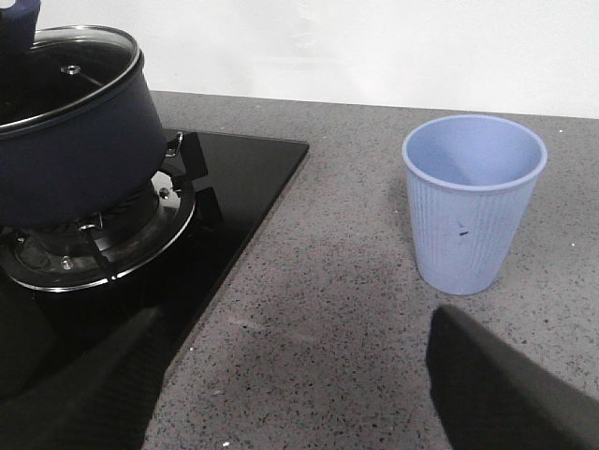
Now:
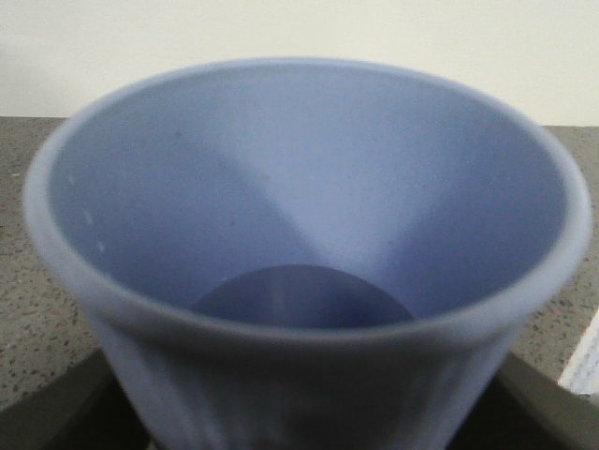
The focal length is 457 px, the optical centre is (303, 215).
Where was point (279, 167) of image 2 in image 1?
[464, 154]
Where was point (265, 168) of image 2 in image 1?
[459, 154]
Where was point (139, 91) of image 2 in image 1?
[420, 130]
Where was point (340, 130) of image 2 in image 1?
[491, 142]
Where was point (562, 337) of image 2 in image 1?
out of view
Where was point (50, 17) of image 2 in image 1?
[342, 44]
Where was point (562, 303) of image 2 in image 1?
out of view
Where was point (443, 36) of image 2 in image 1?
out of view
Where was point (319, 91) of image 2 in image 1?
[484, 127]
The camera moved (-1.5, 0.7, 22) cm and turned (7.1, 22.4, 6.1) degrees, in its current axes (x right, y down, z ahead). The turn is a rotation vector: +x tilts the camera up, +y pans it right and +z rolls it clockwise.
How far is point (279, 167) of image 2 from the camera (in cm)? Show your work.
Same point in image 1: (464, 154)
Lens distortion: small
Corrected for the turn = (464, 154) rotated by (-7.1, -22.4, -6.1) degrees = (275, 207)
Parallax in y = 207 - 167 = 40 px
Pixels from centre = 207 - 215 = -8 px
Depth = (focal length * move down - pixels from centre * move ahead) / parallax = (457 * 0.7 - (-8) * 22) / 40 = (319.9 - (-176)) / 40 = 495.9 / 40 = 12.4 cm
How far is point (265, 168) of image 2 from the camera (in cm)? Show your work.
Same point in image 1: (459, 154)
Lens distortion: small
Corrected for the turn = (459, 154) rotated by (-7.1, -22.4, -6.1) degrees = (270, 207)
Parallax in y = 207 - 168 = 39 px
Pixels from centre = 207 - 215 = -8 px
Depth = (focal length * move down - pixels from centre * move ahead) / parallax = (457 * 0.7 - (-8) * 22) / 39 = (319.9 - (-176)) / 39 = 495.9 / 39 = 12.7 cm
